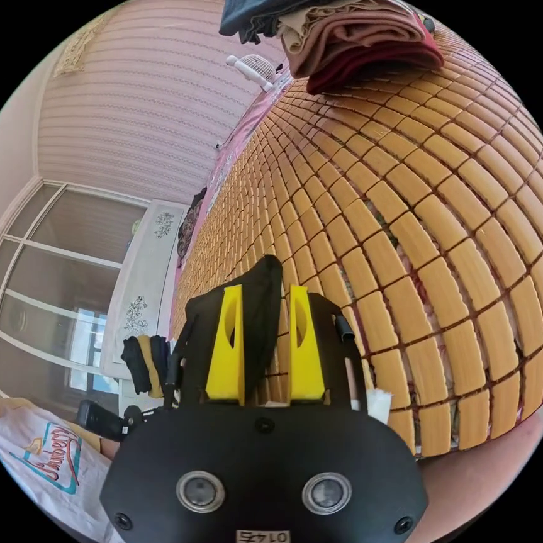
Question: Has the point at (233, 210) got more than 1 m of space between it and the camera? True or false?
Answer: False

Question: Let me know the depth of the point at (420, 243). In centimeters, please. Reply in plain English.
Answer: Seen from the camera, the point at (420, 243) lies at a depth of 9.6 cm.

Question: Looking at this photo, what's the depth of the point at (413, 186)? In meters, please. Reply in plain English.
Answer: The camera is separated from the point at (413, 186) by 0.104 m.

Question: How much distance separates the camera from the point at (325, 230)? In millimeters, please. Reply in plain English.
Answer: Measured from the camera, the point at (325, 230) is 174 mm away.

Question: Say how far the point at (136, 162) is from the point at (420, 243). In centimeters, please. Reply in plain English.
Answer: The point at (420, 243) lies at a distance from the point at (136, 162) of about 231.0 cm.

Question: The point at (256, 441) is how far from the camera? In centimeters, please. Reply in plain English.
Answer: The point at (256, 441) appears at a camera distance of 3.5 cm.

